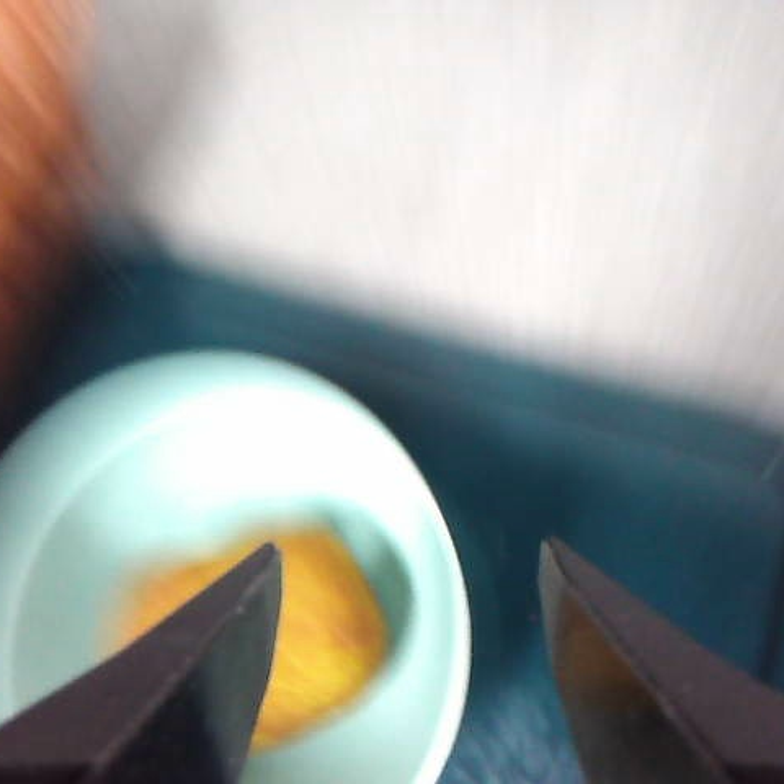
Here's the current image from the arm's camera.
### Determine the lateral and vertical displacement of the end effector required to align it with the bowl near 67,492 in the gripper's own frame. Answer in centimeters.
Left 10.5 centimeters; down 3.9 centimeters.

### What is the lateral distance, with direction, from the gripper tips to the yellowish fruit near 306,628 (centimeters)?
Left 2.7 centimeters.

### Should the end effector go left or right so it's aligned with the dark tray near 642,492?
Right.

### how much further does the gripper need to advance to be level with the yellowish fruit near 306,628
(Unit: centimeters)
5.3 centimeters.

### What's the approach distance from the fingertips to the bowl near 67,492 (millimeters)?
95 millimeters.

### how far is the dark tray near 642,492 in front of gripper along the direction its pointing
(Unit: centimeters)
10.1 centimeters.

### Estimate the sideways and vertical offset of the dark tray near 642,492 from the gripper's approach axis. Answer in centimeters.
Right 7.3 centimeters; down 4.2 centimeters.

